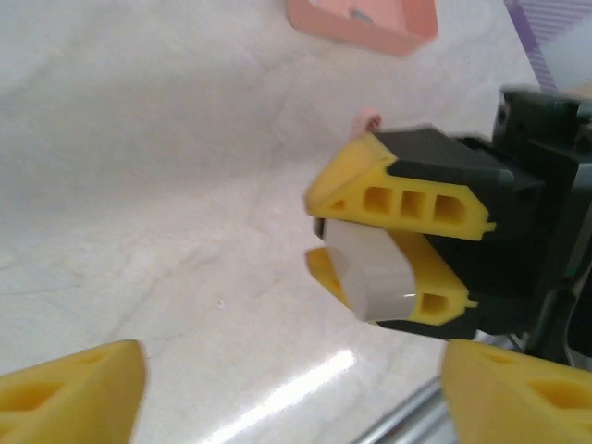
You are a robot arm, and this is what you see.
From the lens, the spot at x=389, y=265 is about 0.125m away.
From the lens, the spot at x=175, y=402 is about 0.273m away.
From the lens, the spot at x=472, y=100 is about 0.493m away.
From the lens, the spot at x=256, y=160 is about 0.340m away.
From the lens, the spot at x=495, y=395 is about 0.070m away.
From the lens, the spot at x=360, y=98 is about 0.409m away.
